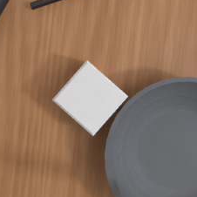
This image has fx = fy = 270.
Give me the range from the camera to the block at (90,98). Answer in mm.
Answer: 174 mm
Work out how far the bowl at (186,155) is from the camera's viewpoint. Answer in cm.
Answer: 20.1 cm
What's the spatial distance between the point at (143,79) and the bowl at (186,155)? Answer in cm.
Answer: 6.1 cm
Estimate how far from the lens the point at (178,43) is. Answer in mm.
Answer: 198 mm
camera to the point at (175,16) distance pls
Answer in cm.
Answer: 19.6 cm
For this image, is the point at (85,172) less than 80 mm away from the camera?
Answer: no
